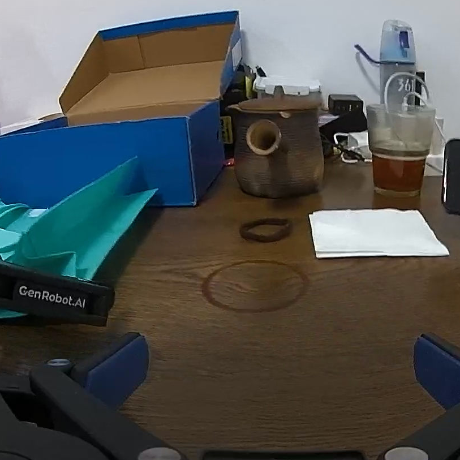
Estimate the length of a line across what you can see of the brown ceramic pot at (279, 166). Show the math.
Real span ≈ 10.0 cm
Edge pixels: (235, 150), (321, 144)
Apparent span = √((321 - 235)² + (150 - 144)²) = 86 px
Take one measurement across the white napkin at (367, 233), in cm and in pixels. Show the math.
Real span ≈ 11.3 cm
Edge pixels: (312, 234), (432, 232)
Apparent span = √((432 - 312)² + (234 - 232)²) = 120 px
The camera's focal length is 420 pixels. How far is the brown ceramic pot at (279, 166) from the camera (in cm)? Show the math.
Distance from the camera = focal length × real span / apparent span = 420 × 10.0 / 86 = 48.8 cm
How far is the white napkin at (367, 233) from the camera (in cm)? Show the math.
Distance from the camera = focal length × real span / apparent span = 420 × 11.3 / 120 = 39.5 cm
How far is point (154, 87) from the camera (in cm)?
69.4
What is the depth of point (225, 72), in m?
0.617
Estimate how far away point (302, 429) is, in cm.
17.8
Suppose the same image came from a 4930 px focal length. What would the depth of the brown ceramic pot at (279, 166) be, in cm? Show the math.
Distance from the camera = focal length × real span / apparent span = 4930 × 10.0 / 86 = 573.3 cm
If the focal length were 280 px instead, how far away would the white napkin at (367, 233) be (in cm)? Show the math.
Distance from the camera = focal length × real span / apparent span = 280 × 11.3 / 120 = 26.4 cm
